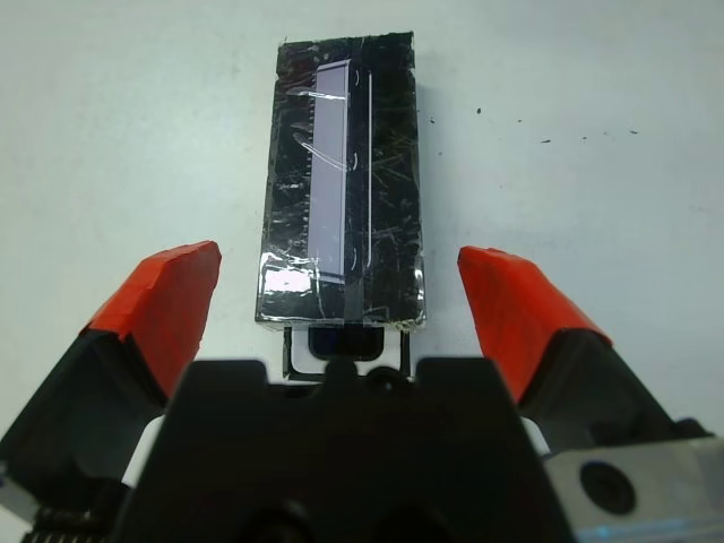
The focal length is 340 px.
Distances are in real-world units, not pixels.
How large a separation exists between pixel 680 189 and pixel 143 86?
0.837 feet

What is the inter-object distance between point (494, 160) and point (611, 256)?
6.3cm

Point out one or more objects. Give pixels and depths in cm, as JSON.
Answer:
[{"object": "flat glossy black lid", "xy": [343, 182], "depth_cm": 12.5}]

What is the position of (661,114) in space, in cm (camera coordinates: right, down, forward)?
(13.7, -7.2, 14.1)

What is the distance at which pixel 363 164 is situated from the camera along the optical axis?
0.126 m

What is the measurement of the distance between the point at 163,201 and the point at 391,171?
0.386 ft

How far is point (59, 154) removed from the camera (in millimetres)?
180

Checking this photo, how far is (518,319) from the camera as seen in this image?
8.6cm

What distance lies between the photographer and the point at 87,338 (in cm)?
7.1

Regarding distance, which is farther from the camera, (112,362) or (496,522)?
(112,362)

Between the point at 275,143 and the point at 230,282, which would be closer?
the point at 275,143

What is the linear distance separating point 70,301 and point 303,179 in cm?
14.4

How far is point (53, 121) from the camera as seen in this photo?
182mm

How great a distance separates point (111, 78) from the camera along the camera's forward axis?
0.178 metres

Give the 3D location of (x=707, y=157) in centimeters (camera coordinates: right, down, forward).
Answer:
(15.5, -5.3, 13.8)

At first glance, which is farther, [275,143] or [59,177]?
[59,177]

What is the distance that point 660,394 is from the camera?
137 millimetres

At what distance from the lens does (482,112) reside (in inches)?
5.97
